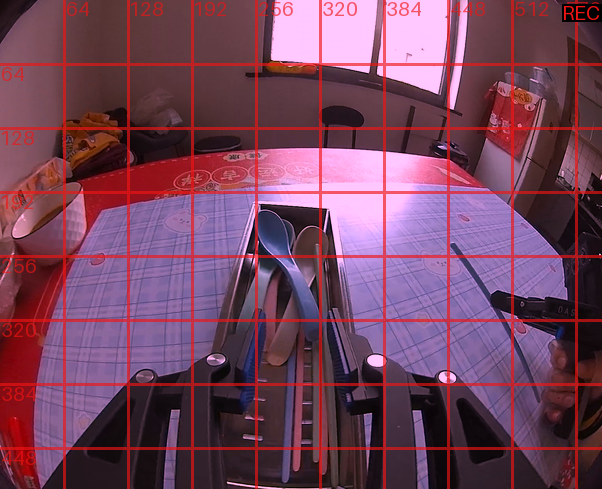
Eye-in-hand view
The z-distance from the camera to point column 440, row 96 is 1379 millimeters.
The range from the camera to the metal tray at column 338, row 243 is 234 millimeters.
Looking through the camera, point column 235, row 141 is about 1044 millimeters away.
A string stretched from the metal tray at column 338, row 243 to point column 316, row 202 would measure 152 millimeters.
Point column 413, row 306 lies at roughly 230 millimeters from the camera.
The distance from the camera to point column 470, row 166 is 1682 millimeters.
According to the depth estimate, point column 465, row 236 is 350 millimeters from the camera.
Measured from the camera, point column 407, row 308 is 227 millimeters away.
